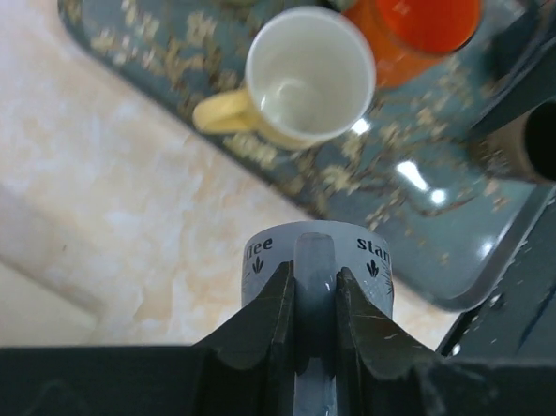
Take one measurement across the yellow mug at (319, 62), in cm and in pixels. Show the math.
Actual size ≈ 9.0 cm
Endpoints: (260, 134), (352, 24)
Size in the image = sqrt((352 - 260)^2 + (134 - 24)^2) = 143 px
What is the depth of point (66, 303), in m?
0.307
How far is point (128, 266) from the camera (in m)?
0.333
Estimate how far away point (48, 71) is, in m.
0.315
